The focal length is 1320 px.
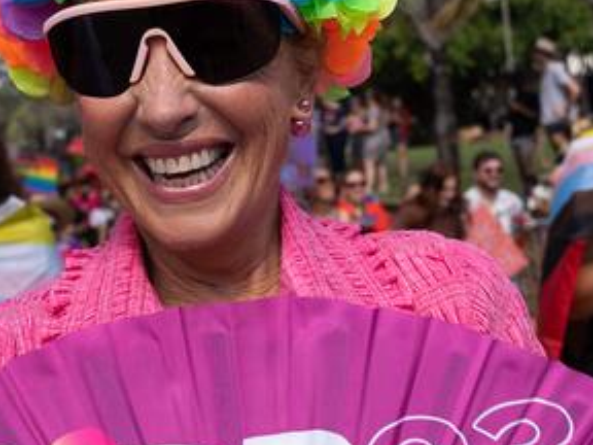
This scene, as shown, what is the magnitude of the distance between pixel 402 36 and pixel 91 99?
116 ft

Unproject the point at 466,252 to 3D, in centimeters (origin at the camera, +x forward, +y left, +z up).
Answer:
(189, -24, -4)

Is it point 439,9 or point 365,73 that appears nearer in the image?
point 365,73

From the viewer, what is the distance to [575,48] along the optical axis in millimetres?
40494

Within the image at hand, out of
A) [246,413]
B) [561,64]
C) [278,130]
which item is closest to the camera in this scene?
[246,413]

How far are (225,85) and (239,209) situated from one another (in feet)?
0.54

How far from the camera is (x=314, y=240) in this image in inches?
74.3

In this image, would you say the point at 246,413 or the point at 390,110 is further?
the point at 390,110

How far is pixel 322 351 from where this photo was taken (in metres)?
1.57

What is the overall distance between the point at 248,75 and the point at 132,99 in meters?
0.15

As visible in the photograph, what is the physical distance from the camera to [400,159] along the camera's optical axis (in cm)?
2345

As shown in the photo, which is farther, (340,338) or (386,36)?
(386,36)

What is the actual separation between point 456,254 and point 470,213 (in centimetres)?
730

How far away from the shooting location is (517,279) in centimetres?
728

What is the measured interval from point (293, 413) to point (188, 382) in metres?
0.13

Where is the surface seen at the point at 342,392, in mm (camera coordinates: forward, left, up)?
(1551, -55, -198)

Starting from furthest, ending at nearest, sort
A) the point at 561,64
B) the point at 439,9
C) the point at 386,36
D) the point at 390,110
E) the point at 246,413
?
the point at 386,36 → the point at 390,110 → the point at 439,9 → the point at 561,64 → the point at 246,413

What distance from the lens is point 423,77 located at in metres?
38.3

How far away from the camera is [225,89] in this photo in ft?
5.66

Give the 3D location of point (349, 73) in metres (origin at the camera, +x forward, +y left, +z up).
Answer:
(1.99, -0.08, 0.23)

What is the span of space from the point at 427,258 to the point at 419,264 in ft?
0.06

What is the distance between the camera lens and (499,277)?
1.90m

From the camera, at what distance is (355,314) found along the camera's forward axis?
5.28 feet
